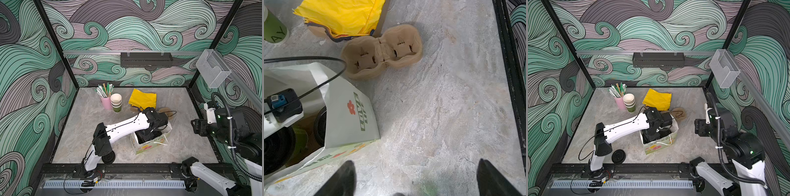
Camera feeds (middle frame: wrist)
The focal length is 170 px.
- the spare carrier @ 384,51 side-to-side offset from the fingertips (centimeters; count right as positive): -7.8
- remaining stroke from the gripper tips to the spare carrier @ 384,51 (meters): 0.362
